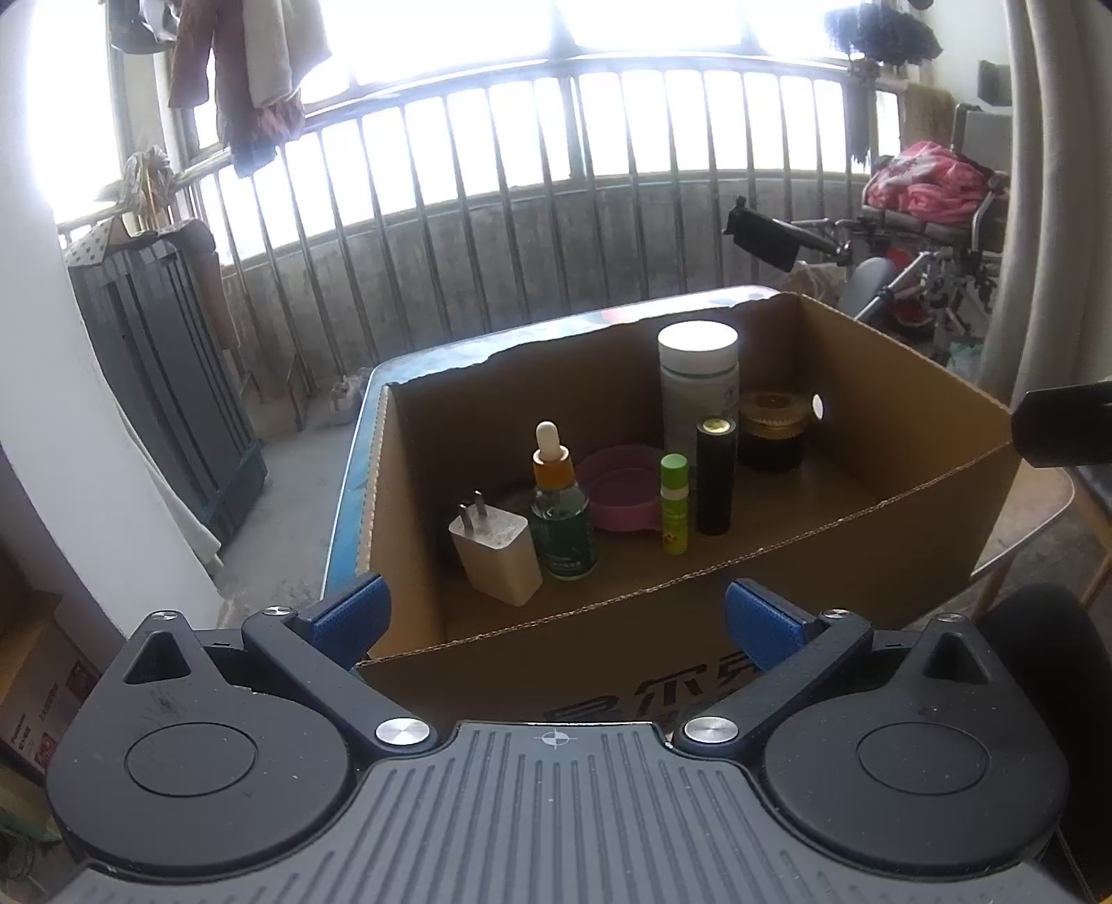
In pixel coordinates, is x of the white plug charger at (495,557) minus x of the dark gold-lidded jar at (772,428) negative or positive? negative
If the white plug charger at (495,557) is to end up where the black tube at (716,477) is now, must it go right or left in the camera view? right
Tallying items from right to left across the image, does the green dropper bottle at (561,519) get tallied before the dark gold-lidded jar at (772,428)? no
With image x growing to the right, if the target is the metal railing at (552,202) and the gripper is at the wheelchair at (925,265), is the error (target x minus gripper x) negative or positive? negative
With the photo rotated by one half turn, is the metal railing at (552,202) to the left or right of the wheelchair at (925,265)? right
Under the convention that brightness falls off with distance from the lens in a depth image, which object shows up more dimly, the green dropper bottle at (561,519) or the metal railing at (552,202)? the metal railing
